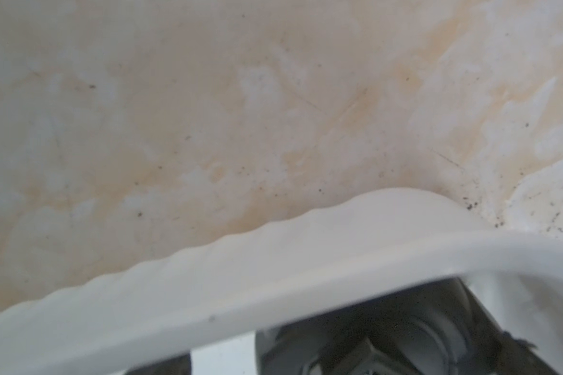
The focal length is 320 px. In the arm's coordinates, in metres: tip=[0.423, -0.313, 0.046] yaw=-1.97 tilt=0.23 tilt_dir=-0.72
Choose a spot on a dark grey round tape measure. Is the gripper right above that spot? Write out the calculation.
Dark grey round tape measure: at (375, 366)
Where the gripper would land: (329, 349)
Offset right in the image ≈ 0.011 m
Offset up in the image ≈ 0.006 m, ignoring height (the point only appears below the landing spot because of the viewpoint)
Image right, in the arm's axes = (cos(yaw), sin(yaw)) = (cos(-1.97), sin(-1.97)) = (-0.389, -0.921)
Image up, in the arm's axes = (-sin(yaw), cos(yaw)) = (0.921, -0.389)
Move = offset right × image right + offset up × image up = 0.011 × (-0.389, -0.921) + 0.006 × (0.921, -0.389) = (0.001, -0.012) m
New position = tip + move = (0.423, -0.313) + (0.001, -0.012) = (0.424, -0.325) m
Length of the move = √(0.001² + (-0.012)²) = 0.012 m
Lined up (within 0.02 m)? 0.012 < 0.02, so yes
